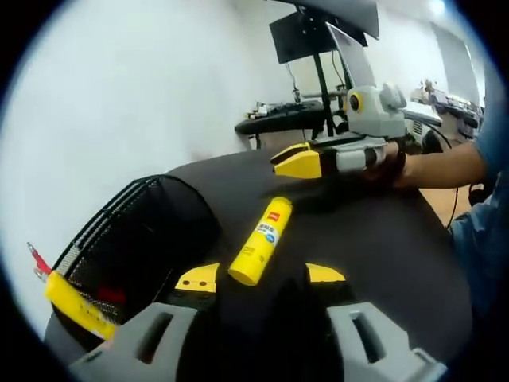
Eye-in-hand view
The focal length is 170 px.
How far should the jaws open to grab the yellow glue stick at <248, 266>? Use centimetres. 2.8cm, roughly.
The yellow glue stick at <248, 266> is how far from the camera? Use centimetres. Close to 13.9cm.
